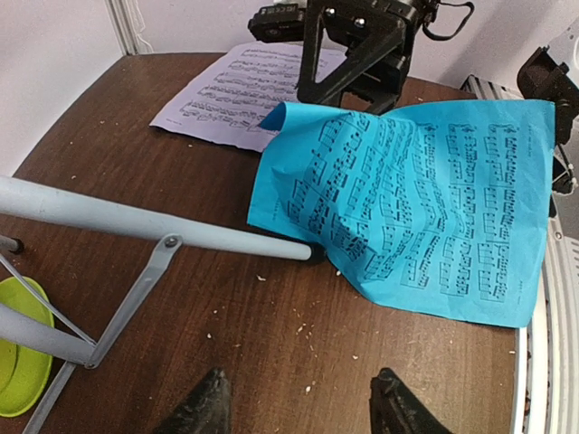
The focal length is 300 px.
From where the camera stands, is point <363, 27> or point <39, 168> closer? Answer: point <363, 27>
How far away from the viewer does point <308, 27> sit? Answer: approx. 6.6 inches
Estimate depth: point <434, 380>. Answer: approx. 8.3 inches
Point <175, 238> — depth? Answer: approx. 5.3 inches
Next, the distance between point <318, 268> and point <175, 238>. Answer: approx. 6.1 inches
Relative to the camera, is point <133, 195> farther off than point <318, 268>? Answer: yes
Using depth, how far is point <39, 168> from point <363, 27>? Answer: approx. 18.6 inches
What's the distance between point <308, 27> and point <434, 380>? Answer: approx. 10.9 inches
